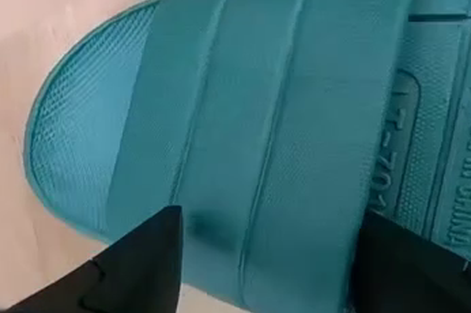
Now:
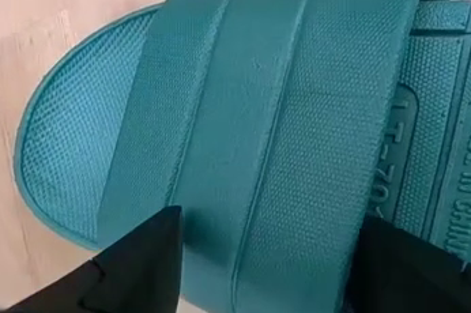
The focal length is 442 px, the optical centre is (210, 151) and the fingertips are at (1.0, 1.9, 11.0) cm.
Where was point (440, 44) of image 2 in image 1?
[441, 29]
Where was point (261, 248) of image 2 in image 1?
[266, 236]
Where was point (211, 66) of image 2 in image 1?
[213, 56]
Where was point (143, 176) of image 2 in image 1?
[150, 167]
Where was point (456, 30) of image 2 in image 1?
[457, 15]
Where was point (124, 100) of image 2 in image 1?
[129, 92]
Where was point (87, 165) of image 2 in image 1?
[95, 158]
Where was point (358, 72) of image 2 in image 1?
[358, 60]
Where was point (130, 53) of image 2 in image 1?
[133, 46]
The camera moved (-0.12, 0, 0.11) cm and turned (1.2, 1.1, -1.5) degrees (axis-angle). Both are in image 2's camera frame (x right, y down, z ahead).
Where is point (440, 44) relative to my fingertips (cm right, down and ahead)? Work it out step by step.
Match in image 1: (441, 29)
Lens distortion: small
Without the rotation = (441, 29) rotated by (-1.2, -1.1, 1.5) degrees = (432, 46)
Disparity in x = 432 - 440 = -8 px, too small to triangulate
Depth: about 9.7 cm
Right of the camera = (x - centre x) * depth / focal length = (440 - 210) * 9.7 / 442 = 5.0 cm
Down from the camera = (y - centre y) * depth / focal length = (44 - 151) * 9.7 / 442 = -2.3 cm
From the fingertips = (right, down, depth) - fingertips = (5.0, -2.3, 9.7) - (1.0, 1.9, 11.0) = (4.0, -4.2, -1.3) cm
Between the fingers? no
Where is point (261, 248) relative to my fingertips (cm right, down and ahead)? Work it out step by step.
Match in image 1: (266, 236)
Lens distortion: small
Without the rotation = (266, 236) rotated by (-1.2, -1.1, 1.5) degrees = (255, 247)
Disparity in x = 255 - 261 = -6 px, too small to triangulate
Depth: about 10.1 cm
Right of the camera = (x - centre x) * depth / focal length = (261 - 210) * 10.1 / 442 = 1.2 cm
Down from the camera = (y - centre y) * depth / focal length = (248 - 151) * 10.1 / 442 = 2.2 cm
From the fingertips = (right, down, depth) - fingertips = (1.2, 2.2, 10.1) - (1.0, 1.9, 11.0) = (0.2, 0.3, -0.9) cm
Between the fingers? yes
